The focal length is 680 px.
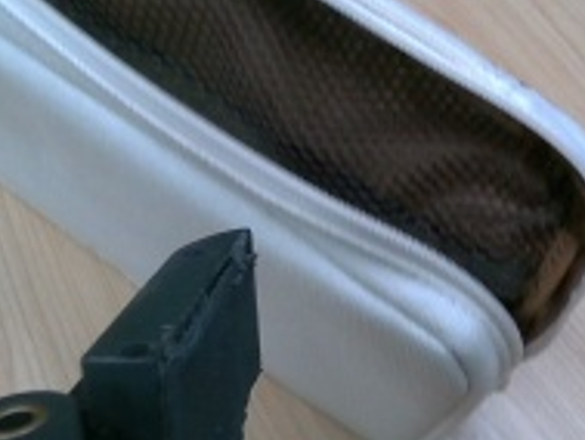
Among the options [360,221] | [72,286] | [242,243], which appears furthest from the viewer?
[72,286]

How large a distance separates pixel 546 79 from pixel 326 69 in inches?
6.51

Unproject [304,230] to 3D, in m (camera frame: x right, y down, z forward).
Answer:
(0.003, 0.002, 0.136)

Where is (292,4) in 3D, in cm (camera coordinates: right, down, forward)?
(0.1, -6.2, 19.7)

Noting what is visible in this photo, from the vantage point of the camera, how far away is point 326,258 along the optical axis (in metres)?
0.14

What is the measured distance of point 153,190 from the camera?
0.522 feet

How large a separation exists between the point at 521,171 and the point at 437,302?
0.219 ft

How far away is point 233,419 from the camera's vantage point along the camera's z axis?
0.09m

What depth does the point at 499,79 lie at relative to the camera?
0.531 ft

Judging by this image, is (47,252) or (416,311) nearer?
(416,311)

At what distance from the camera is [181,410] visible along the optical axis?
0.07m

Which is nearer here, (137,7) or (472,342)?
(472,342)

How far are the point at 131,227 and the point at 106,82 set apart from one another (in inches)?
2.19

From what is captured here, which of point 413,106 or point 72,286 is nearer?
point 413,106

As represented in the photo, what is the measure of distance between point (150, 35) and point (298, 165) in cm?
6.2

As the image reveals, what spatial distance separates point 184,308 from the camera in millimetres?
76

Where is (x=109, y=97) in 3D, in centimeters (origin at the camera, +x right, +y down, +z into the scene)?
(-3.7, -2.5, 14.6)

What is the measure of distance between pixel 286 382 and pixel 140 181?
0.09 metres

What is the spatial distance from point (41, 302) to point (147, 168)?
0.331 feet

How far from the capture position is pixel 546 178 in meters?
0.18

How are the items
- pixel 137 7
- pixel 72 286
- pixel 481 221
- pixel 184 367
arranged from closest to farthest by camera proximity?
pixel 184 367
pixel 481 221
pixel 137 7
pixel 72 286

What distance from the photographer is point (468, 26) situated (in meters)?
0.33

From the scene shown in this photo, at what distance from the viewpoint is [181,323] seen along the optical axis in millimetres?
73
